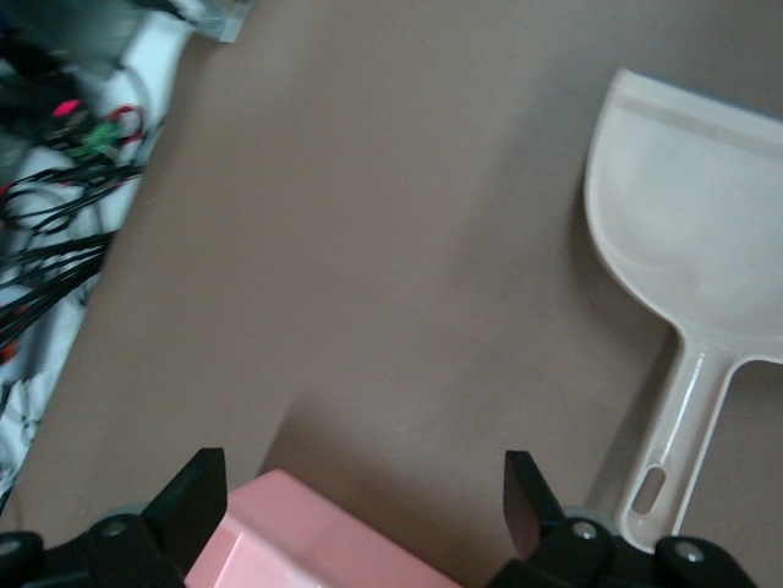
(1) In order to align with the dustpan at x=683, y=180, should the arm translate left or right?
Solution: right
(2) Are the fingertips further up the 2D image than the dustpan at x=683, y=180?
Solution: no
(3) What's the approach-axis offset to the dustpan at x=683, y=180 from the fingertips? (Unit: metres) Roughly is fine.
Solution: about 0.18 m
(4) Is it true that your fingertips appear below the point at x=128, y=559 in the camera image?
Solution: no
